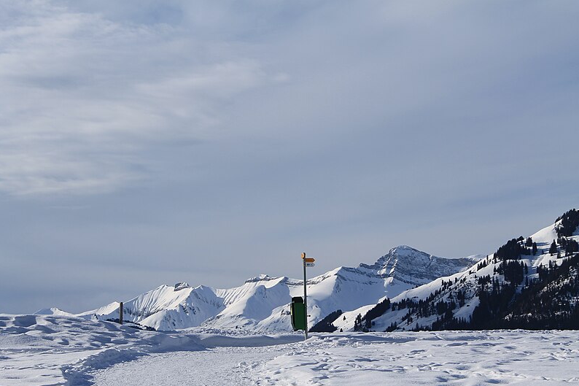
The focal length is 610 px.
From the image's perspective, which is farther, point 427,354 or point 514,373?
point 427,354

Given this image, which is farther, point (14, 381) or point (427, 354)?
point (427, 354)

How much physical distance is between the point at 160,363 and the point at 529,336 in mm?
22369

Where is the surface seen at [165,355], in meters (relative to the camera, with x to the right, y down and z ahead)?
(-5.87, 7.68, 28.99)

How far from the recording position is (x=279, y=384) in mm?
16899

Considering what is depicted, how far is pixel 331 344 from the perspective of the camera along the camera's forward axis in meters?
32.5

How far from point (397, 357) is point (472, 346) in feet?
23.6

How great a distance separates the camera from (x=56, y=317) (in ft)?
159

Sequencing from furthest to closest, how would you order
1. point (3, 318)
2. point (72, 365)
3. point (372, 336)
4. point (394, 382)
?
point (3, 318), point (372, 336), point (72, 365), point (394, 382)

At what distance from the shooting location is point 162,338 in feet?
123

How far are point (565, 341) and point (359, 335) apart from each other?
1193cm

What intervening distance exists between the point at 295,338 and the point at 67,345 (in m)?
13.8

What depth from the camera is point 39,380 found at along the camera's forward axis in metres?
17.7

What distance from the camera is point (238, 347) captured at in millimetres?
34770

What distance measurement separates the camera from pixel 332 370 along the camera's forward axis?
64.1 feet

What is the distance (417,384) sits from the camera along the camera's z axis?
15.7 m

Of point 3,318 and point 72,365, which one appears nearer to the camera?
point 72,365

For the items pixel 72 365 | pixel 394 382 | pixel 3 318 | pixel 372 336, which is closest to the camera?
pixel 394 382

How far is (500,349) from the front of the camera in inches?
1066

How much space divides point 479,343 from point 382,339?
655 centimetres

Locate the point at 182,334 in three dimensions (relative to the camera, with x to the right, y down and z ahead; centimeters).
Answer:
(-695, 920, 3993)

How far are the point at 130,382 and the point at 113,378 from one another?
58.5 inches

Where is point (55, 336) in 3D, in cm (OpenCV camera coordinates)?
(-1467, 898, 3855)
